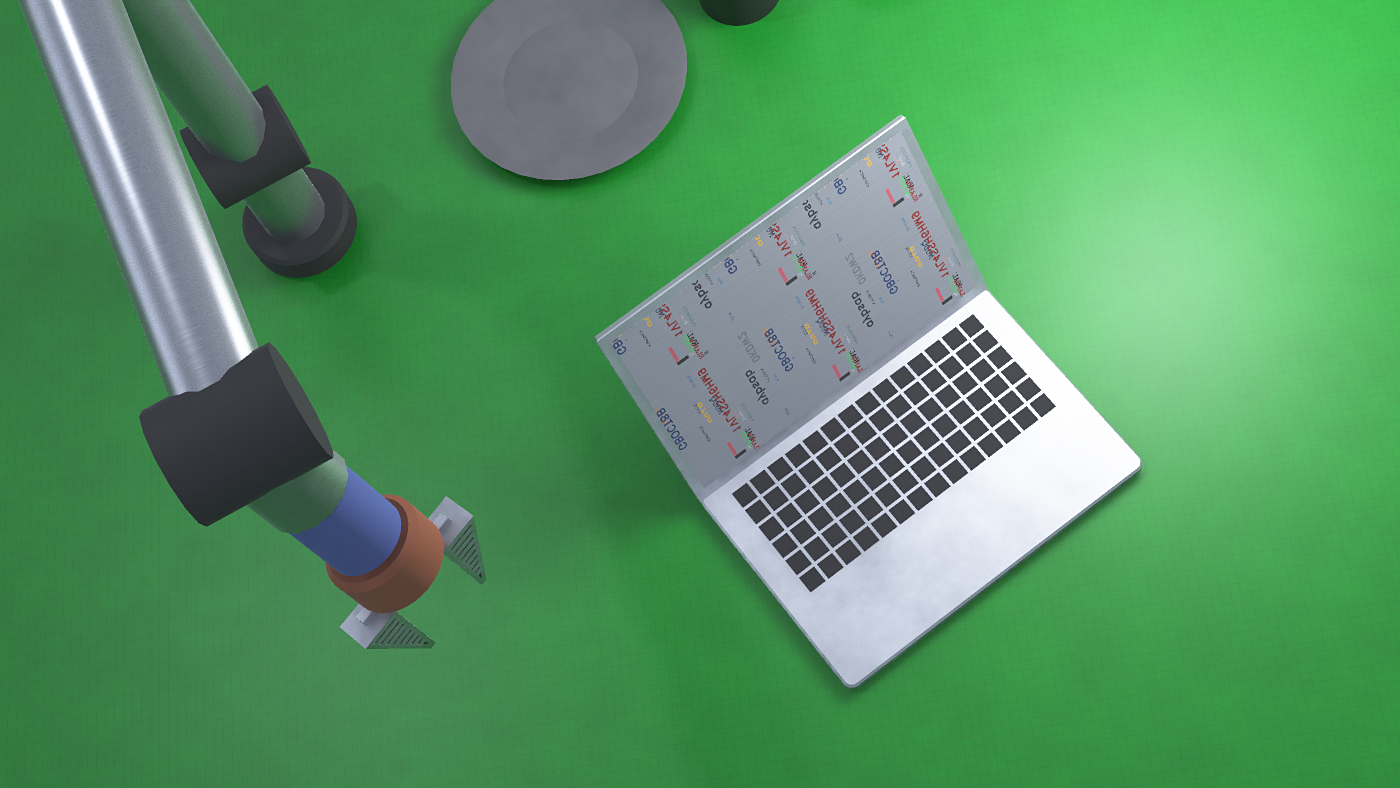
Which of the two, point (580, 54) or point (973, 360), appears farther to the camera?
point (580, 54)

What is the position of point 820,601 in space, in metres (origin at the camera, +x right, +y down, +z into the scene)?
(0.100, 0.173, 1.673)

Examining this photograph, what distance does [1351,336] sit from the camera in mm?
1708

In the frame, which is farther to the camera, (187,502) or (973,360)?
(973,360)

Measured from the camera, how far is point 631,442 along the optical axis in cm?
176.0

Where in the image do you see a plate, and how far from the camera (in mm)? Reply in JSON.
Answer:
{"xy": [567, 83], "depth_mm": 1897}

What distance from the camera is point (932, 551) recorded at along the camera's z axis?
1.676 metres

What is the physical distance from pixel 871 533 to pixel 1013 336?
21.5cm

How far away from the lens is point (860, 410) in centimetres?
173.0

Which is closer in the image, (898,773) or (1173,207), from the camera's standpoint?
(898,773)

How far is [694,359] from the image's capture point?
1.656m

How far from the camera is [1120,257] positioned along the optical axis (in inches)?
69.39

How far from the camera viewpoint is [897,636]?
165.3 centimetres

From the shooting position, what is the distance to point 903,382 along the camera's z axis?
5.685 ft

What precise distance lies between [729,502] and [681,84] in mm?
411

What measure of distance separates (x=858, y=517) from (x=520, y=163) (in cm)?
46.7

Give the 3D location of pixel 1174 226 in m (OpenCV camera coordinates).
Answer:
(0.417, -0.147, 1.766)

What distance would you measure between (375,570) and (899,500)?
0.573 metres
